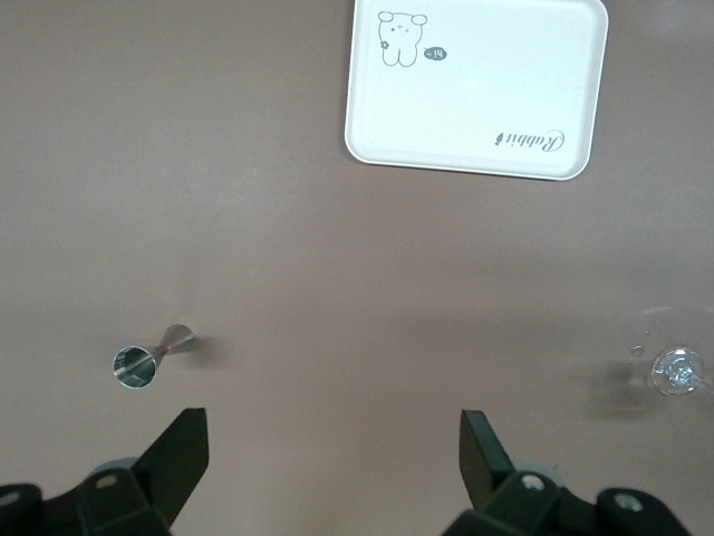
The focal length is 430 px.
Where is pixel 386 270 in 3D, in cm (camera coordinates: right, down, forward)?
(3.4, -0.3, 56.4)

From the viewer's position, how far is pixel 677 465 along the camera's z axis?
600 millimetres

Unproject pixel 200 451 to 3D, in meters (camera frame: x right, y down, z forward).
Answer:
(-0.055, 0.061, 0.147)

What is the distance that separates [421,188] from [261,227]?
21.0 centimetres

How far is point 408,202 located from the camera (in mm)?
553

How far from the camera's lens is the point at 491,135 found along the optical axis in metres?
0.540

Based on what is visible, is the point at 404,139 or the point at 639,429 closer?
the point at 404,139

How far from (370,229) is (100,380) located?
41.8 cm

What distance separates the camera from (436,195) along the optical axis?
552mm

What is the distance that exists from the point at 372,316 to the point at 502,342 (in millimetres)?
178

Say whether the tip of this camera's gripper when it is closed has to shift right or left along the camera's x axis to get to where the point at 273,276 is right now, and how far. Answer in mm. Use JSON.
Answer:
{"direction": "left", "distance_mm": 103}

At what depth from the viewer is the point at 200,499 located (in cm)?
60.5

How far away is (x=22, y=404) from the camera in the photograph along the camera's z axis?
586 millimetres

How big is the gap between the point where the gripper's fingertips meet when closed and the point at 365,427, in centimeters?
45.3

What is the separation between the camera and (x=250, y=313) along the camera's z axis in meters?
0.571

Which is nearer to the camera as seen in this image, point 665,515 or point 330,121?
point 665,515

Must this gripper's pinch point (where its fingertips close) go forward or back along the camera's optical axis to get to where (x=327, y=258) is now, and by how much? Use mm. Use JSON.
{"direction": "forward", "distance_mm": 398}

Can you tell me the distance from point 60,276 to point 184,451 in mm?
551

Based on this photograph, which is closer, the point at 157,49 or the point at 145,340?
the point at 157,49

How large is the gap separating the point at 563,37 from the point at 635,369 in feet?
1.446

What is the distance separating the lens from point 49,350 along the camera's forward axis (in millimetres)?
576

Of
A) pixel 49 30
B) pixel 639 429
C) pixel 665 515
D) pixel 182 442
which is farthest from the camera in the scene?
pixel 639 429

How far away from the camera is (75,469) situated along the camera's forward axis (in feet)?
1.964

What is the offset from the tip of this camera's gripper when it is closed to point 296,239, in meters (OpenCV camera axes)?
(-0.073, -0.105, 0.394)

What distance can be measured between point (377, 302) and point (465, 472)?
42.8 cm

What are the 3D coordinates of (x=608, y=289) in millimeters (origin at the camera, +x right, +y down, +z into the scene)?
(328, 22, 568)

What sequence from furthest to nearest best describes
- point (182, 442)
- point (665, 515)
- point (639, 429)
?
point (639, 429) → point (182, 442) → point (665, 515)
